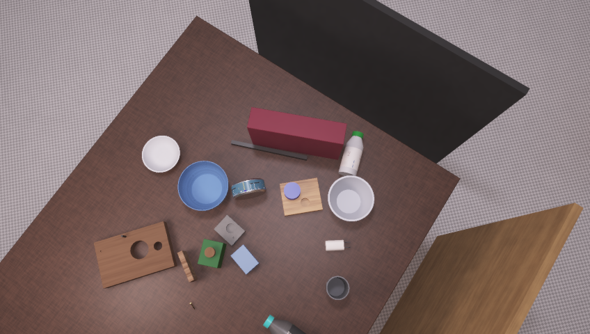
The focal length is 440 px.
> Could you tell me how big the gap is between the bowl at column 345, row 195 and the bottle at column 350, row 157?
1 centimetre
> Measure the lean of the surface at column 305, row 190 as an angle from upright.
90°
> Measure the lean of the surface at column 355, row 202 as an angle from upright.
90°
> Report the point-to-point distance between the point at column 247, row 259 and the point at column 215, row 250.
8 centimetres
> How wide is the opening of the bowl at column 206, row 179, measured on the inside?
12 centimetres
